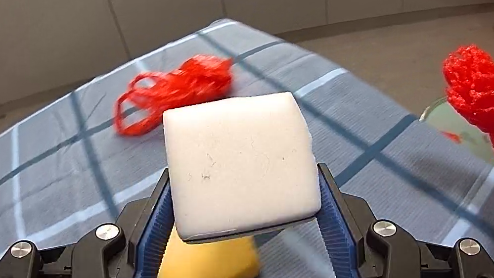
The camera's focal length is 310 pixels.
Not the length, the width: how wide is the white sponge @ [241, 159]? Measure in m.
=> 0.054
Is it the yellow sponge @ [195, 272] or the red plastic bag @ [202, 78] that's farther from the camera?
=> red plastic bag
